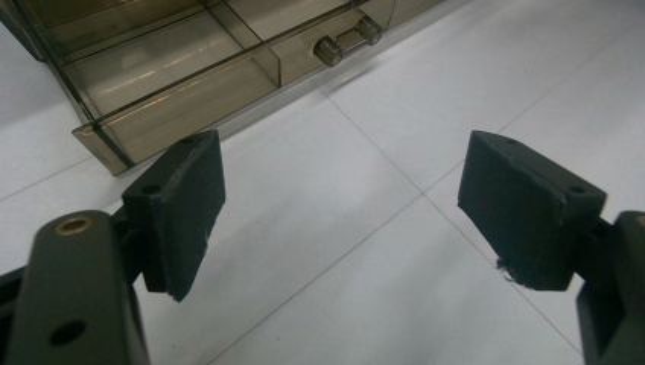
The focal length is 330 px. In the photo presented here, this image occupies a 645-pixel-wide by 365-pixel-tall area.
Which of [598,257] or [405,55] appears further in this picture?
[405,55]

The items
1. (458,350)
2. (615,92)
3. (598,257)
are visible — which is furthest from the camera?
(615,92)

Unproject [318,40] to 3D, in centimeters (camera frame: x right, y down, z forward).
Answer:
(-0.2, -6.3, 14.5)

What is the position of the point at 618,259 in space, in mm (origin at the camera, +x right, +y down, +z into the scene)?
(55, 14, 61)

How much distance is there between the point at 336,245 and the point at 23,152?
5.10 inches

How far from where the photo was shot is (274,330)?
0.355ft

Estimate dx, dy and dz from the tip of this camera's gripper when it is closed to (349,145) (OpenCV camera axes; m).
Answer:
(0.007, -0.012, 0.037)

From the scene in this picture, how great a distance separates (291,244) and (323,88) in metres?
0.078

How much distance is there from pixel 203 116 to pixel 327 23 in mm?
65

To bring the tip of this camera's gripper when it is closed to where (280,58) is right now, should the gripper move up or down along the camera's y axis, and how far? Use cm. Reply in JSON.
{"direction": "up", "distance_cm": 4.8}

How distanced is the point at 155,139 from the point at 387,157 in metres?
0.094

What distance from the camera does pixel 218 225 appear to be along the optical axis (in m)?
0.123

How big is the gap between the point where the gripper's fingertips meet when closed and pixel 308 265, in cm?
3.8

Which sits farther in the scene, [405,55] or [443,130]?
[405,55]

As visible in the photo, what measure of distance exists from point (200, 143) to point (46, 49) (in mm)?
108

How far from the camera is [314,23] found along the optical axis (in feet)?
0.441

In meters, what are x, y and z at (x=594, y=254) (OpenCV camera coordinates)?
(0.055, 0.015, 0.067)

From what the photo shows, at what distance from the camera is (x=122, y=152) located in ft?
0.394

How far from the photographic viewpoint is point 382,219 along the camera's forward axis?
0.426 feet

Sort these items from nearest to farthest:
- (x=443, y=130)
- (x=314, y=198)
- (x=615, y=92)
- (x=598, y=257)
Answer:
(x=598, y=257) < (x=314, y=198) < (x=443, y=130) < (x=615, y=92)

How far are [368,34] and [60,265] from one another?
0.146m

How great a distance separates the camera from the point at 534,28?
0.632 feet

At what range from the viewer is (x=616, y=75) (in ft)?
0.589

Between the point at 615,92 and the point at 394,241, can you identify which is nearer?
the point at 394,241

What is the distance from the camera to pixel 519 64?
0.177 m

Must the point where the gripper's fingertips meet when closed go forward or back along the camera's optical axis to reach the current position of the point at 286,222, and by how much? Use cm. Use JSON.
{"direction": "forward", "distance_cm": 1.8}

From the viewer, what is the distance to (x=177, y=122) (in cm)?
12.7
